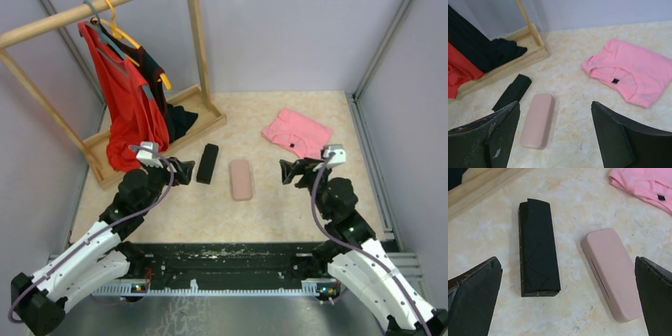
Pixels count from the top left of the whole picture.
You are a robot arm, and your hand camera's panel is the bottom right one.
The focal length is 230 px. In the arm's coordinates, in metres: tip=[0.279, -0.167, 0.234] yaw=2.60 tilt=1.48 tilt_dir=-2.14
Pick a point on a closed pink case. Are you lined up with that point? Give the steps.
Closed pink case: at (613, 273)
Where the gripper would land if lowered vertically: (520, 331)
Gap right in the picture: about 0.141 m
Gap up in the picture: about 0.096 m
Picture right, in the arm's axes = (cos(yaw), sin(yaw)) = (cos(2.60), sin(2.60)) = (-0.857, 0.516)
Picture up, in the arm's axes = (-sin(yaw), cos(yaw)) = (-0.516, -0.857)
Move = gap right * picture right + gap up * picture up = 0.141 * (-0.857, 0.516) + 0.096 * (-0.516, -0.857) = (-0.170, -0.010) m
New position = tip + move = (0.279, -0.167) + (-0.170, -0.010) = (0.109, -0.177) m
Length of the move = sqrt((-0.170)^2 + (-0.010)^2) = 0.170 m
Lined up (within 0.02 m)? 0.170 >= 0.02, so no
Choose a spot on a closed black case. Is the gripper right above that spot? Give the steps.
Closed black case: at (537, 246)
Where the gripper would land if lowered vertically: (520, 331)
Gap right in the picture: about 0.006 m
Gap up in the picture: about 0.116 m
Picture right, in the arm's axes = (cos(yaw), sin(yaw)) = (cos(2.60), sin(2.60)) = (-0.857, 0.516)
Picture up, in the arm's axes = (-sin(yaw), cos(yaw)) = (-0.516, -0.857)
Move = gap right * picture right + gap up * picture up = 0.006 * (-0.857, 0.516) + 0.116 * (-0.516, -0.857) = (-0.065, -0.096) m
New position = tip + move = (0.279, -0.167) + (-0.065, -0.096) = (0.214, -0.263) m
Length of the move = sqrt((-0.065)^2 + (-0.096)^2) = 0.116 m
Lined up (within 0.02 m)? 0.116 >= 0.02, so no
